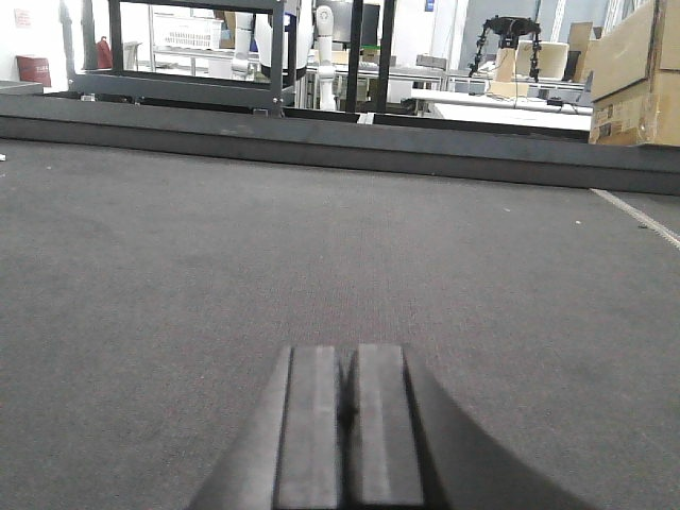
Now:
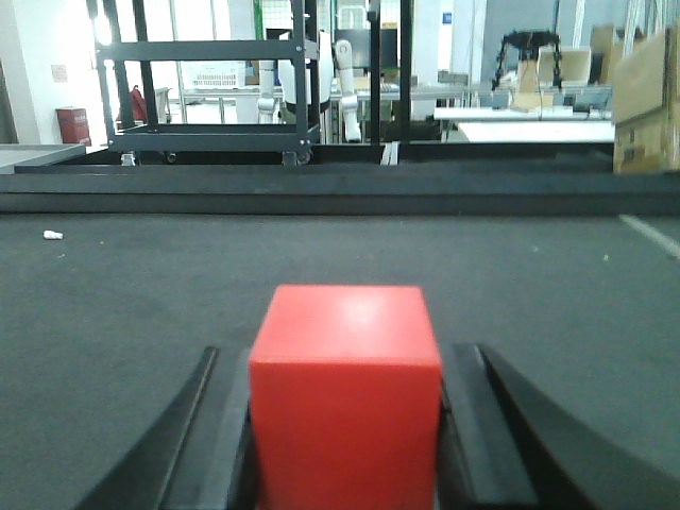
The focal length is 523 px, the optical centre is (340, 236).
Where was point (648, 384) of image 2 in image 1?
[619, 332]
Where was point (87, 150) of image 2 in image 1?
[45, 90]
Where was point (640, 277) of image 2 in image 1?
[611, 241]
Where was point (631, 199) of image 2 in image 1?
[605, 172]
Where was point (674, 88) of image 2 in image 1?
[658, 58]
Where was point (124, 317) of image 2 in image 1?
[65, 236]
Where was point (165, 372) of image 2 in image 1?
[105, 289]
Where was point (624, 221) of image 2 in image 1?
[596, 193]
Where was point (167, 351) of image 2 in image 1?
[109, 269]
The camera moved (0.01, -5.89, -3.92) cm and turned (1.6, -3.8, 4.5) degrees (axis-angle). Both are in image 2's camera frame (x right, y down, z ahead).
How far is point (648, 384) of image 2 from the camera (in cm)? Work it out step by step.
Same point in image 1: (619, 332)
Lens distortion: small
Without the rotation = (619, 332) rotated by (-1.6, 3.8, -4.5) degrees = (675, 327)
Parallax in y = 327 − 384 = -57 px
Pixels from centre = 327 − 236 = 91 px
Depth = (focal length × move down − pixels from centre × move ahead) ÷ parallax = (523 × (-5.89) − 91 × (-3.92)) ÷ (-57) = (-3080.47 − (-356.72)) ÷ (-57) = -2723.75 ÷ (-57) = 47.8 cm
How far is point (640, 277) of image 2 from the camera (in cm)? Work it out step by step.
Same point in image 1: (611, 241)
Lens distortion: small
Without the rotation = (611, 241) rotated by (-1.6, 3.8, -4.5) degrees = (657, 233)
Parallax in y = 233 − 277 = -44 px
Pixels from centre = 233 − 236 = -3 px
Depth = (focal length × move down − pixels from centre × move ahead) ÷ parallax = (523 × (-5.89) − (-3) × (-3.92)) ÷ (-44) = (-3080.47 − 11.76) ÷ (-44) = -3092.23 ÷ (-44) = 70.3 cm
